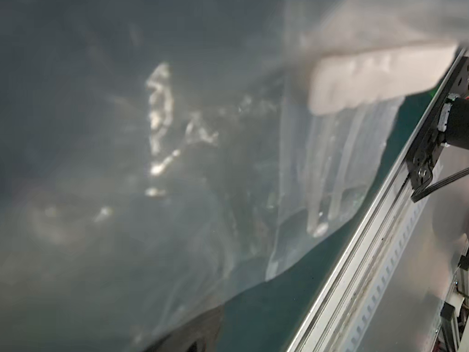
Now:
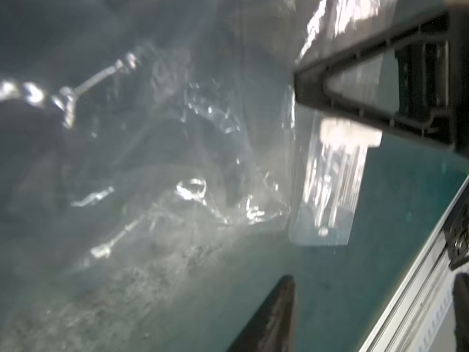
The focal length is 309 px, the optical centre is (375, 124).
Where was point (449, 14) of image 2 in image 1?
moved
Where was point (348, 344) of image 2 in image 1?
[301, 298]
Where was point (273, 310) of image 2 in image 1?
on the gripper
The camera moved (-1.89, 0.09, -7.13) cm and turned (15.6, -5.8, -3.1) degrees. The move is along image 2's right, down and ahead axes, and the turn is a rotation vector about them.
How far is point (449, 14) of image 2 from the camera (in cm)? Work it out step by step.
In image 1: it moved, so can't triangulate
Depth by eye ≈ 14.5 cm
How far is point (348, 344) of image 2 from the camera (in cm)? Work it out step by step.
In image 1: (301, 298)
Lens distortion: small, but non-square pixels can throw off triangulation
Depth by eye ≈ 27.1 cm
